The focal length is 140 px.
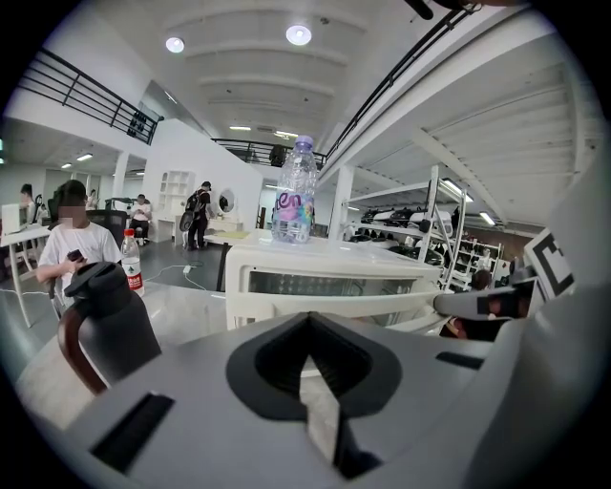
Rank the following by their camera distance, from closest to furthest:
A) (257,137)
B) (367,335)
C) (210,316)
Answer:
(367,335) < (210,316) < (257,137)

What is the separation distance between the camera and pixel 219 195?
318.5cm

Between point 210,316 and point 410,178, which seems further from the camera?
point 410,178

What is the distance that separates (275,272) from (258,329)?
0.098 meters

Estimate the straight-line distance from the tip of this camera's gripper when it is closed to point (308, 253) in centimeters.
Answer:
9.3

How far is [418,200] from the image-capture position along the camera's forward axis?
4.658ft

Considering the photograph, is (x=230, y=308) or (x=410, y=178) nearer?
(x=230, y=308)

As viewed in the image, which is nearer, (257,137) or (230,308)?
(230,308)

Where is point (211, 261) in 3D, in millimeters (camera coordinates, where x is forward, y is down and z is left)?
(2622, 395, 1931)

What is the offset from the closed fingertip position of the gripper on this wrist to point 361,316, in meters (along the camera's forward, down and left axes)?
(0.046, 0.037, -0.060)

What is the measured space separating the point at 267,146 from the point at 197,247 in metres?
4.343

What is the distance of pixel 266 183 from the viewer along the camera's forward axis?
193.52 inches

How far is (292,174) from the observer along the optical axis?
0.725 feet

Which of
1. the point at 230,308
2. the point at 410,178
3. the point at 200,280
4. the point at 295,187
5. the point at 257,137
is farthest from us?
the point at 257,137

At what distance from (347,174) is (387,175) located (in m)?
1.284

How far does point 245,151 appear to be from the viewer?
4.415 metres

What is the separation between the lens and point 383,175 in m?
3.288

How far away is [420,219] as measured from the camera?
1.020 meters

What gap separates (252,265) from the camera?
0.161 metres

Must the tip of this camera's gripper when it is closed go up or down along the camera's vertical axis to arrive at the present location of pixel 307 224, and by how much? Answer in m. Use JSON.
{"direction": "up", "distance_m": 0.083}

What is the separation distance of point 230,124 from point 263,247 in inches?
273.25

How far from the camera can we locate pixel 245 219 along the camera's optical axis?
348.0 cm

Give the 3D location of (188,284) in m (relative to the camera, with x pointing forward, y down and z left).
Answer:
(1.658, 0.599, 1.659)

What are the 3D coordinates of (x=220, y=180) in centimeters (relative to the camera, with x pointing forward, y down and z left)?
(312.1, -155.6, 214.4)

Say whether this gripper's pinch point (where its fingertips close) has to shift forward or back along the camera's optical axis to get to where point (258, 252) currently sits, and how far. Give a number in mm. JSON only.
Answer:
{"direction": "forward", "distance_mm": 53}

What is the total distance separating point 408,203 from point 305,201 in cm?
217.0

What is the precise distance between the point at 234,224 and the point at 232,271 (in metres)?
3.543
